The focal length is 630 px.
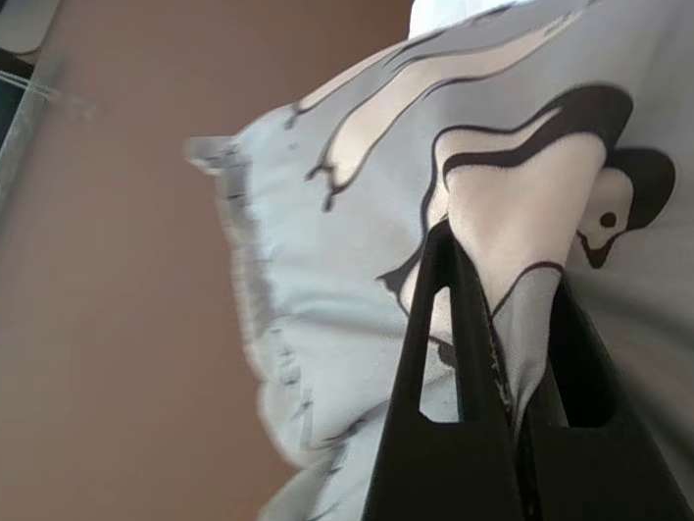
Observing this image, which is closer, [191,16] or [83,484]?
[83,484]

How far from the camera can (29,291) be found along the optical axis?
1.452 metres

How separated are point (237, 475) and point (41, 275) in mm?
627

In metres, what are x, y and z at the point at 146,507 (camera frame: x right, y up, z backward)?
(-0.429, -0.539, -1.453)

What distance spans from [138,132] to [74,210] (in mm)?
254

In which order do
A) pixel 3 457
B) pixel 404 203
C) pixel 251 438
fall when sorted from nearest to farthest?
pixel 404 203 < pixel 3 457 < pixel 251 438

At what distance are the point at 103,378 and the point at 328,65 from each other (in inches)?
44.26

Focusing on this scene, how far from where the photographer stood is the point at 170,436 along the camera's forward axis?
1514mm

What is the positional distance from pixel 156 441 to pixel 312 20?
132.4 cm

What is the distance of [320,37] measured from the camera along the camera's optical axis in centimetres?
203.1

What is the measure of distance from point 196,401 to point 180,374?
75mm

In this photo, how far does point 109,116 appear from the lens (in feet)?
5.331

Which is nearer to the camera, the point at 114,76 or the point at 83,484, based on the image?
the point at 83,484

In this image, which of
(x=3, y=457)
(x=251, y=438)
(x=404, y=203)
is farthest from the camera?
(x=251, y=438)

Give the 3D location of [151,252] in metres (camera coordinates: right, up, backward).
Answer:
(-0.455, 0.018, -1.588)

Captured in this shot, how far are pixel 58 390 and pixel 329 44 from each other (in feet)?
4.160

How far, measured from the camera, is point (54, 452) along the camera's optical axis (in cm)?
140.1

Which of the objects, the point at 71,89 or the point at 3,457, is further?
the point at 71,89

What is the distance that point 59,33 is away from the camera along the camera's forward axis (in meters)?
1.621

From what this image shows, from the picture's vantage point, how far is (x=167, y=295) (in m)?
1.581

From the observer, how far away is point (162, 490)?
4.850 feet

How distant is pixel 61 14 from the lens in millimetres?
1634

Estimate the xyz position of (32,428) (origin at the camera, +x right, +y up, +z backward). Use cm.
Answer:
(-63.2, -34.3, -139.5)
